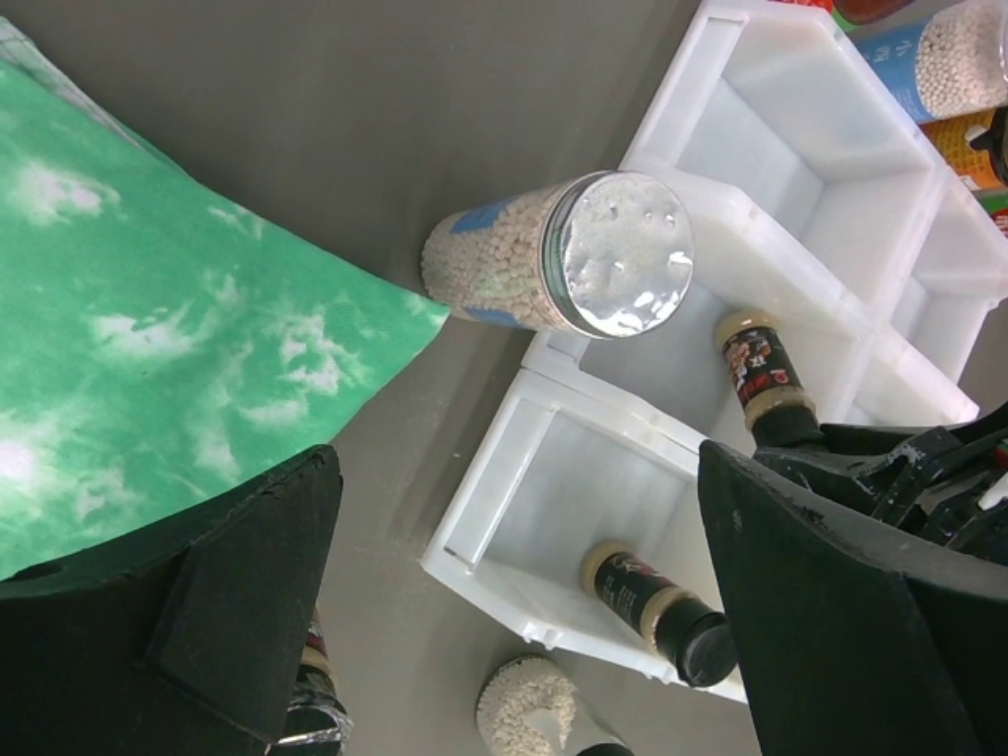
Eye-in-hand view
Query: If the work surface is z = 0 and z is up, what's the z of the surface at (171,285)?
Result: ~1.1 in
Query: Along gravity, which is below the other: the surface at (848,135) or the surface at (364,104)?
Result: the surface at (364,104)
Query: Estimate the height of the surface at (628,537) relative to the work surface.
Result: ~0.0 in
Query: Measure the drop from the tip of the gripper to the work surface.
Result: ~7.6 in
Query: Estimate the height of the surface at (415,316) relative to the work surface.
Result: ~2.2 in
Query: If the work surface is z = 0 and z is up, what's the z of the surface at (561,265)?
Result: ~5.8 in
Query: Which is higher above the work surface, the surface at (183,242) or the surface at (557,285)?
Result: the surface at (557,285)
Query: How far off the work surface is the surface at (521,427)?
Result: ~1.5 in
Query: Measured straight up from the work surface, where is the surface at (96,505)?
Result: ~1.1 in
